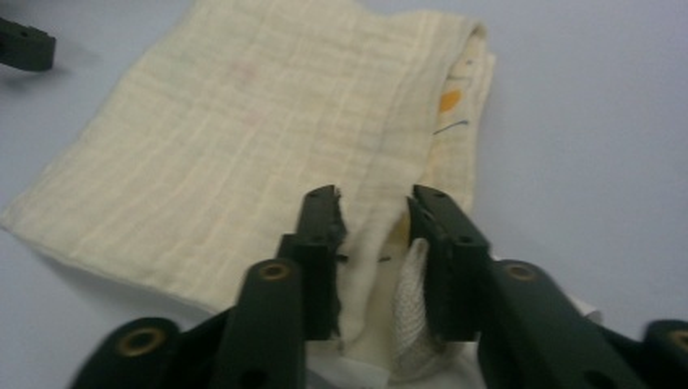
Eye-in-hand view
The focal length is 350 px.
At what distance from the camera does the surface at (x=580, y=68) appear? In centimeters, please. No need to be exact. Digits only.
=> 16
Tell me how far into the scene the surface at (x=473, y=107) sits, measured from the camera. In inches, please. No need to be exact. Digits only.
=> 6
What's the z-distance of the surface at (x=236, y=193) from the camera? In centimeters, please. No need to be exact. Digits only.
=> 14
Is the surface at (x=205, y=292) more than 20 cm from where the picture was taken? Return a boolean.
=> False
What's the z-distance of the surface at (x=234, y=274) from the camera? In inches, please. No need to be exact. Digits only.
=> 4
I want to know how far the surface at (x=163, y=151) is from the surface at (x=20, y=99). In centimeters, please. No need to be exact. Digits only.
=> 10
